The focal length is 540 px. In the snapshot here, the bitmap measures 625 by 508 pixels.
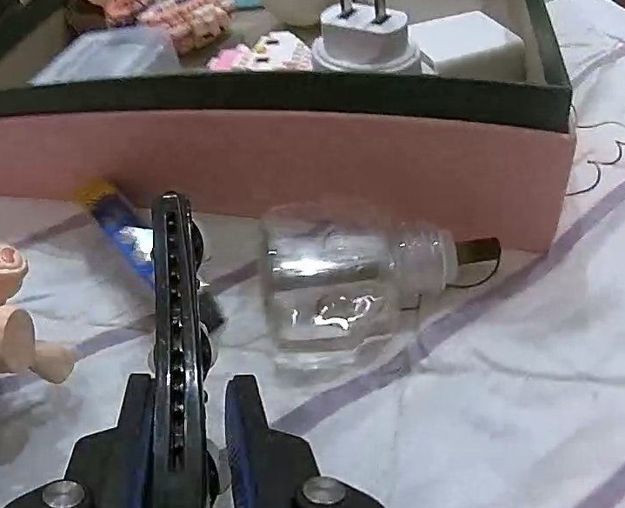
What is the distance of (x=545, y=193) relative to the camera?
0.149 meters

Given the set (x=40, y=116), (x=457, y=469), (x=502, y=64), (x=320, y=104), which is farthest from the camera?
(x=502, y=64)

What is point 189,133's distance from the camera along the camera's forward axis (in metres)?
0.169

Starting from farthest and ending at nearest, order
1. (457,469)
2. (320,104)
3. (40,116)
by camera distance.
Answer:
(40,116)
(320,104)
(457,469)

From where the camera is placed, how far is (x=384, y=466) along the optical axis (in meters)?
0.127

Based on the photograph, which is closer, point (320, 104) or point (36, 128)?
point (320, 104)

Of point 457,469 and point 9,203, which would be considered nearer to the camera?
point 457,469

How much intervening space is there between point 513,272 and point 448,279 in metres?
0.026

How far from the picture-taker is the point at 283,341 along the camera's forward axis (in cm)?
15.7

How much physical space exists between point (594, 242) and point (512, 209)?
0.037 m

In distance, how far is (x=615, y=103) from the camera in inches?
8.37

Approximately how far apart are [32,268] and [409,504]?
0.528ft

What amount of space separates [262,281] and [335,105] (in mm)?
61

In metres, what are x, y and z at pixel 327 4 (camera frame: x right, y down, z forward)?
(0.013, -0.133, 0.269)

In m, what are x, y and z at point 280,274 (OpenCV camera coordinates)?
(-0.009, 0.006, 0.154)

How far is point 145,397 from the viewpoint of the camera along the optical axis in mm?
102

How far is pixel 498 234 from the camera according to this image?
0.166 metres

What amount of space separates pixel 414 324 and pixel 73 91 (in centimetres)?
13.7

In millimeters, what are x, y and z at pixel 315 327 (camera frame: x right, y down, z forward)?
(1, 21, 152)

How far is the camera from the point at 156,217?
13.2 centimetres

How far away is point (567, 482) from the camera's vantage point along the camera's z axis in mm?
116

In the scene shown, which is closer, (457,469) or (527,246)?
(457,469)

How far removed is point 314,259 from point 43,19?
0.833 feet
